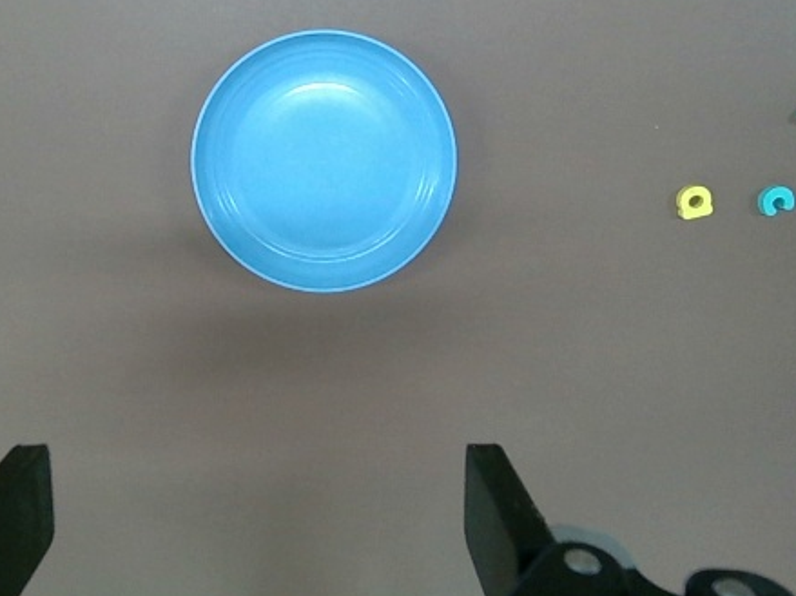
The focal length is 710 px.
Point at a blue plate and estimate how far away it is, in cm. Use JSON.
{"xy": [325, 142], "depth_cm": 53.9}
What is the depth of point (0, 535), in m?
0.125
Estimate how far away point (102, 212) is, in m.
0.553
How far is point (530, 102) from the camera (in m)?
0.539
